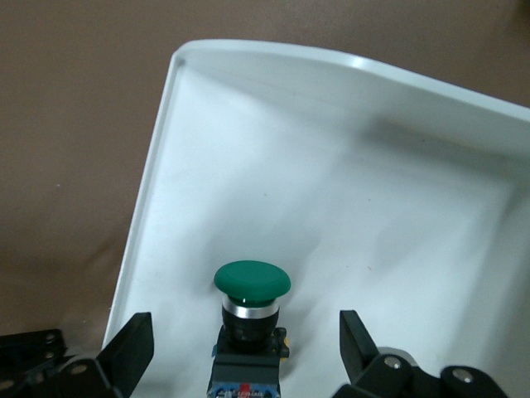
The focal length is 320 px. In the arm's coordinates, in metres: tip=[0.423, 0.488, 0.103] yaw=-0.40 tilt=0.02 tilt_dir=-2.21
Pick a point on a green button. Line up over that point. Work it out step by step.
Green button: pixel (251, 319)
Spot straight below the gripper: (248, 294)
Gap right in the image ≈ 0.002 m
Gap up in the image ≈ -0.018 m
Image right, in the arm's axes = (cos(yaw), sin(yaw)) = (cos(-0.40), sin(-0.40)) = (0.921, -0.389)
Image up, in the arm's axes = (-sin(yaw), cos(yaw)) = (0.389, 0.921)
Move = gap right × image right + gap up × image up = 0.002 × (0.921, -0.389) + (-0.018) × (0.389, 0.921) = (-0.005, -0.017) m
Goal = tip + move = (0.423, 0.488) + (-0.005, -0.017) = (0.418, 0.471) m
Distance to move = √((-0.005)² + (-0.017)²) = 0.018 m
Lined up before the move (within 0.02 m)? 0.018 < 0.02, so yes
